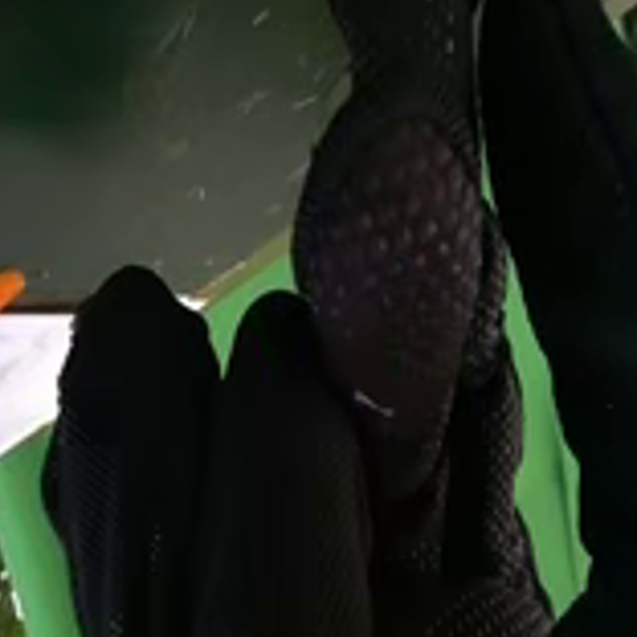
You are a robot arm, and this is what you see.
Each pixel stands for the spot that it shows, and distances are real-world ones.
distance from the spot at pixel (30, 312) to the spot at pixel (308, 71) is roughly 3.9 in
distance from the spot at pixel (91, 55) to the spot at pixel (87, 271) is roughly 3.3 in
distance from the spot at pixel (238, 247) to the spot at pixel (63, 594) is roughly 52.1 in
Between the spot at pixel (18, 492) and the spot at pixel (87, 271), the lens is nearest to the spot at pixel (87, 271).
